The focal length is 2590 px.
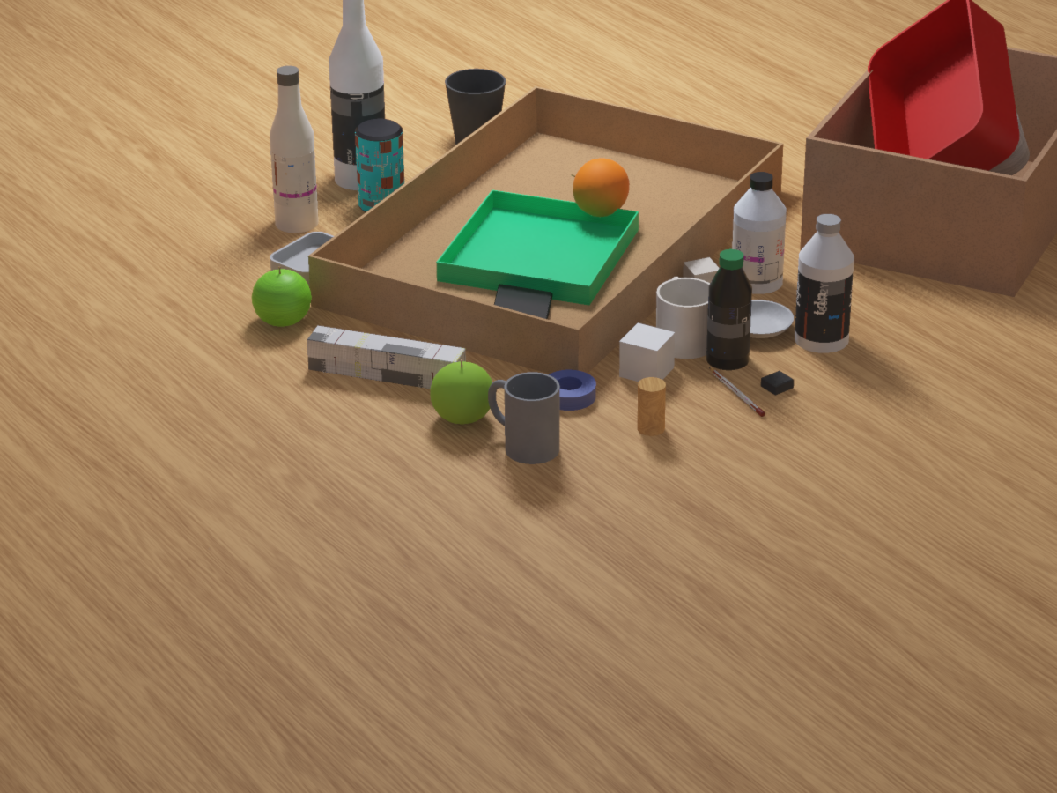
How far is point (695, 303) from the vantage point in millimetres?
3317

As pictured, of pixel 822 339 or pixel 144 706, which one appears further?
pixel 822 339

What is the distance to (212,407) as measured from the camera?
10.455 ft

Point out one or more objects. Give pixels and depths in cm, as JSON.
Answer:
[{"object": "mug", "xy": [528, 417], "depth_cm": 303.8}]

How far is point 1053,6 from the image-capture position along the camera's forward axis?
4237 millimetres

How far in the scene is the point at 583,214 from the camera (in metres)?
3.585

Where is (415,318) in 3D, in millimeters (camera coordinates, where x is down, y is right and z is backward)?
(-100, -145, -3319)

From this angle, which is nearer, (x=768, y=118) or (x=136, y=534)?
(x=136, y=534)

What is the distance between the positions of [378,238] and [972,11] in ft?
2.820

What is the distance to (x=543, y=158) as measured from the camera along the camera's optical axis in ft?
12.353

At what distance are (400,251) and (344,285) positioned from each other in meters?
0.188

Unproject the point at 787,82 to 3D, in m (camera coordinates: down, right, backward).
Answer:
(-0.484, 0.398, -3.991)

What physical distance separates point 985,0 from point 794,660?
184.2 cm

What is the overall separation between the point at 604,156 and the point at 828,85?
16.92 inches

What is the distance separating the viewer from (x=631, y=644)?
276.7 cm

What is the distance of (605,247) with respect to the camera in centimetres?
352.3

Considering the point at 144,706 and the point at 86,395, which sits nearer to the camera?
the point at 144,706

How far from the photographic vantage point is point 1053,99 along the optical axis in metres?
3.680
